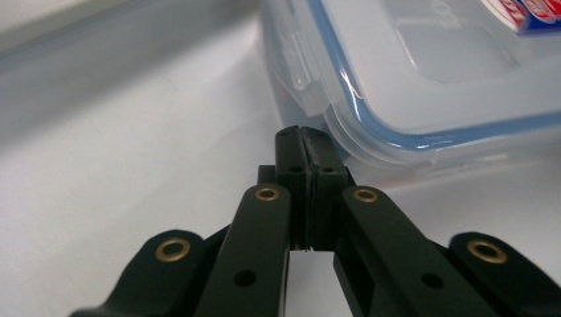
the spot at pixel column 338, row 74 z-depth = 4.1 in.
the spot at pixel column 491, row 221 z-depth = 6.0 in.
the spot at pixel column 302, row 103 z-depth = 4.8 in.
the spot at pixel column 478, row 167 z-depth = 6.5 in.
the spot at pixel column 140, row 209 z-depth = 4.7 in.
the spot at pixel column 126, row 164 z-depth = 4.9 in.
